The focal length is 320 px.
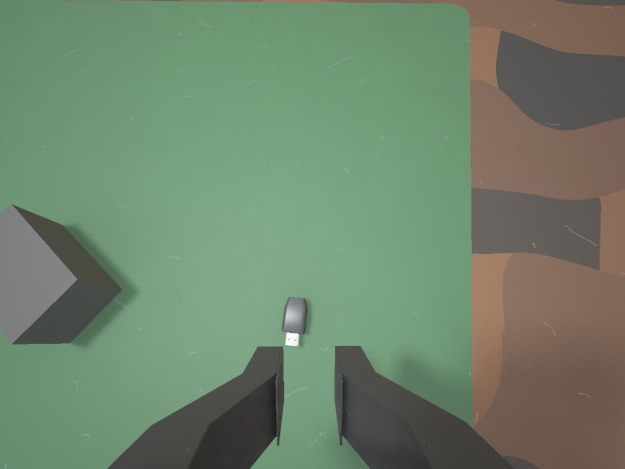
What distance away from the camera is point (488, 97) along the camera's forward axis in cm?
22.4

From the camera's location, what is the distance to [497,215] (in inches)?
7.76

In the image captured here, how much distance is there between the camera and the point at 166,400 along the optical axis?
18.2cm

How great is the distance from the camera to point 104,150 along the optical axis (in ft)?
0.788

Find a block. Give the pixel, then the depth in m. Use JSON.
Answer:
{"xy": [47, 280], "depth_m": 0.172}

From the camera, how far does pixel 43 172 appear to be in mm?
239

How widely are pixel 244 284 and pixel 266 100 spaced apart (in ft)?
0.455

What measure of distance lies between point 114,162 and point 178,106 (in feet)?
0.206

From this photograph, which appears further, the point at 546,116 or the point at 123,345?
the point at 546,116

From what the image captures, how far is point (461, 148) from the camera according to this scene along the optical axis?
213 millimetres

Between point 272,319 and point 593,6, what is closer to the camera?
point 272,319

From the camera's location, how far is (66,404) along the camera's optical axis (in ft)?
0.611

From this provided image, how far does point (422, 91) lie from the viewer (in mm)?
230

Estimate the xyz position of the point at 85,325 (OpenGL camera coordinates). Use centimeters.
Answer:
(-14.0, -5.6, -19.8)

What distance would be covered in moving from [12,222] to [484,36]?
13.31 inches

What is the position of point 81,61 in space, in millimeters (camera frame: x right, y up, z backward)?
(-196, 147, -272)

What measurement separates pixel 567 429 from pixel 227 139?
0.263 metres

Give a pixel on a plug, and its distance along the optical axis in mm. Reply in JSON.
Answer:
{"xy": [294, 319], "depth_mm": 181}

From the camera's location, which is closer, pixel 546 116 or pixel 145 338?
pixel 145 338
